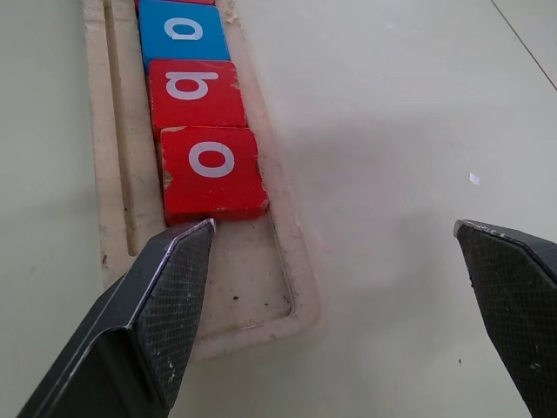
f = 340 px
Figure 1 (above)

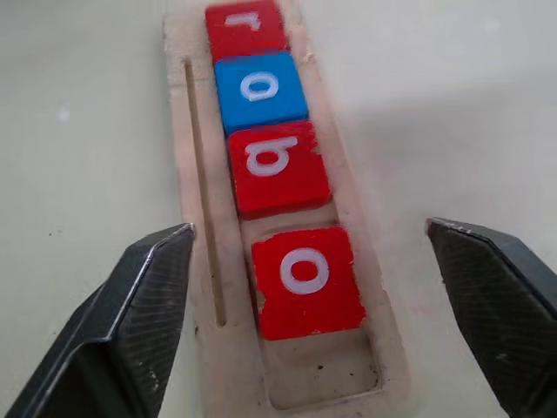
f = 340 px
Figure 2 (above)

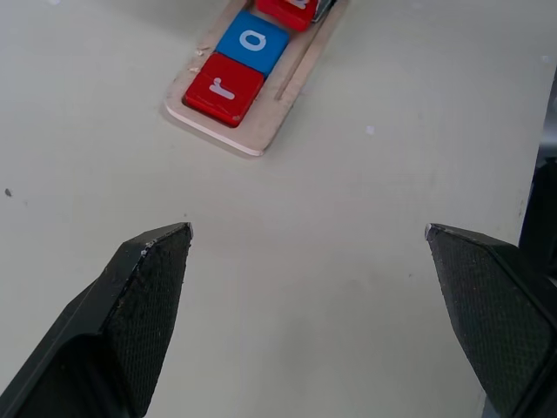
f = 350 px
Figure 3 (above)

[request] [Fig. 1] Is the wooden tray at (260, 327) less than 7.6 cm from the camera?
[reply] no
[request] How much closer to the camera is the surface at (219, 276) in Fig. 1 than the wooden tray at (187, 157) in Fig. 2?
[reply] 2.4 cm
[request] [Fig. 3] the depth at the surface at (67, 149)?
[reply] about 15.8 cm
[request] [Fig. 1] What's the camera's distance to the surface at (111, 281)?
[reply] about 9.1 cm
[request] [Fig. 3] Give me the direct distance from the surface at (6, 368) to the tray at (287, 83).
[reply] about 17.6 cm
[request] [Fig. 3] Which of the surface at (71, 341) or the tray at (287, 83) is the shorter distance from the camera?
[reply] the surface at (71, 341)
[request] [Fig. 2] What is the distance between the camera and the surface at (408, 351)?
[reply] about 9.9 cm
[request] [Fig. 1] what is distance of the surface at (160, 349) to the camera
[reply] about 6.5 cm
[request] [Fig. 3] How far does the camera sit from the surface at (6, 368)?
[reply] about 13.2 cm
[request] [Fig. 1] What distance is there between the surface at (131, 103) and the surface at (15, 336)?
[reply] about 7.7 cm
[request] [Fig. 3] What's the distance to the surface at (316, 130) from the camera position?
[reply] about 17.8 cm
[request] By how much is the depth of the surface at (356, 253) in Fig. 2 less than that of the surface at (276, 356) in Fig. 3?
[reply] 3.7 cm
